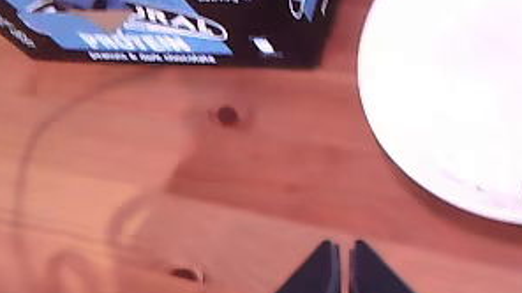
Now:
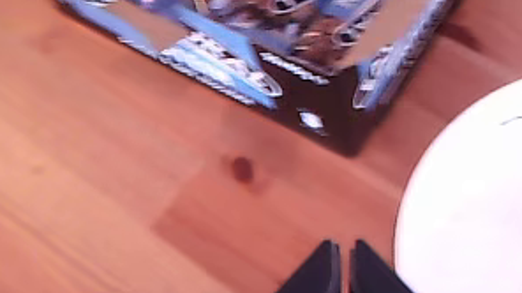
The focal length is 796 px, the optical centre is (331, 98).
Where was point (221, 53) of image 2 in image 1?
[165, 17]
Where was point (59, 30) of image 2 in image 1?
[38, 73]
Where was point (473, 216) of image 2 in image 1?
[427, 66]
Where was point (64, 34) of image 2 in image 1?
[43, 74]
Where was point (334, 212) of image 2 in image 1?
[314, 117]
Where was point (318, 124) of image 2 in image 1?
[270, 47]
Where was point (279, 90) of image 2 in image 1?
[225, 30]
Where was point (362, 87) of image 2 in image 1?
out of view
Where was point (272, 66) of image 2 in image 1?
[205, 4]
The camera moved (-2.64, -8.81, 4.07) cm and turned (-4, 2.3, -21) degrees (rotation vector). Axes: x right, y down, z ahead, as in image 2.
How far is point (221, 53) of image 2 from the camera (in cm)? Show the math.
Same point in image 1: (165, 17)
Lens distortion: small
Corrected for the turn = (165, 17) rotated by (4, -2.3, 21) degrees = (181, -101)
Disparity in y = -101 - 53 = -154 px
Pixels from centre = -101 - 98 = -199 px
Depth = (focal length * move down - pixels from centre * move ahead) / disparity = (796 * (-8.81) - (-199) * 4.07) / (-154) = (-7012.76 - (-809.93)) / (-154) = -6202.83 / (-154) = 40.3 cm
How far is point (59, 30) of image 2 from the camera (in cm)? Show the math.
Same point in image 1: (38, 73)
Lens distortion: small
Corrected for the turn = (38, 73) rotated by (4, -2.3, 21) degrees = (38, -94)
Disparity in y = -94 - 30 = -124 px
Pixels from centre = -94 - 98 = -192 px
Depth = (focal length * move down - pixels from centre * move ahead) / disparity = (796 * (-8.81) - (-192) * 4.07) / (-124) = (-7012.76 - (-781.44)) / (-124) = -6231.32 / (-124) = 50.3 cm
